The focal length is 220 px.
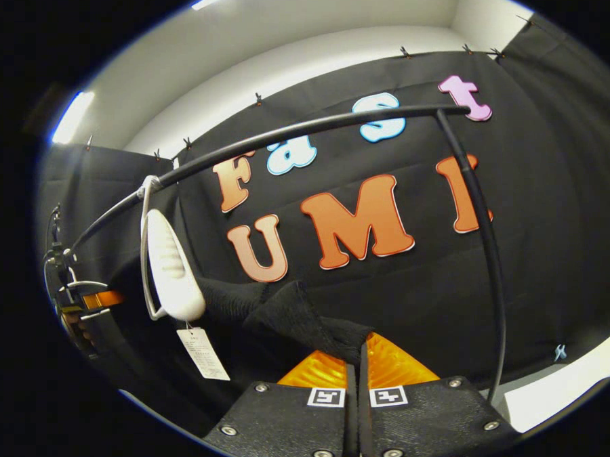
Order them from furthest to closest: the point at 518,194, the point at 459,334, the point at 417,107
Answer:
the point at 459,334 > the point at 518,194 > the point at 417,107

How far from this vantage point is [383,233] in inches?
29.98

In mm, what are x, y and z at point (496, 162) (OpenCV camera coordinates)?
(749, -318, 569)

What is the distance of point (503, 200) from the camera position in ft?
1.842

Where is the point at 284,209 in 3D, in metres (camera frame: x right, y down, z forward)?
(-0.093, -0.094, 0.948)

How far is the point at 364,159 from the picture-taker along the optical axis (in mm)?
810

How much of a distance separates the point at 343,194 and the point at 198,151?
112.5 cm

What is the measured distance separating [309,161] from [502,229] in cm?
88.0

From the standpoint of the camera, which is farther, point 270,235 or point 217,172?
point 217,172

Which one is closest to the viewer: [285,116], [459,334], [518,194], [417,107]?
[417,107]

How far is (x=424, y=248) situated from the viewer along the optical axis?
0.699m

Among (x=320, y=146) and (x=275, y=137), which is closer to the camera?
(x=275, y=137)

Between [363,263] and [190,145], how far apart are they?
1.520m

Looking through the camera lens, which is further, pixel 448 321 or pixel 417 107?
pixel 448 321

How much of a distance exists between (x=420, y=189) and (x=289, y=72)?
1.239m

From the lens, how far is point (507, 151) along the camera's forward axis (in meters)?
0.537

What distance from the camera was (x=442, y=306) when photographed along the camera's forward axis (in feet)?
2.162

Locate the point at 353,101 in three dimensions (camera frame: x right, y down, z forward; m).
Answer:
(0.194, -0.691, 0.847)

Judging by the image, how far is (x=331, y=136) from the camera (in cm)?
88.3

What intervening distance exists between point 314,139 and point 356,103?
0.943 ft

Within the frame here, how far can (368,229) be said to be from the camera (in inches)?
31.10

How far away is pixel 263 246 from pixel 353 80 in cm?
106.3

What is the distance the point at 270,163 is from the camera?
1009mm
